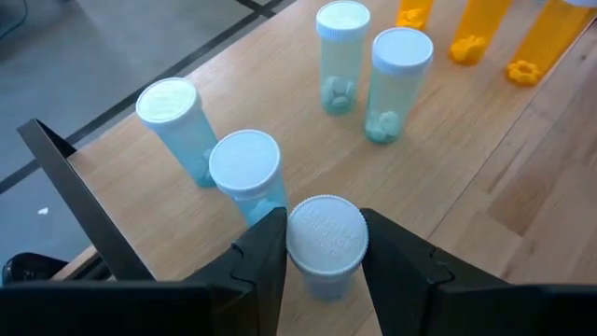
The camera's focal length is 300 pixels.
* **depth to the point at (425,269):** 6cm
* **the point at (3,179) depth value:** 143cm
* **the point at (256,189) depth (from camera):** 10cm
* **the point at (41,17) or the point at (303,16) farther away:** the point at (41,17)
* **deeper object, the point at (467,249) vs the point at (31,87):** the point at (31,87)
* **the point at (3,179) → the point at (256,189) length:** 193cm
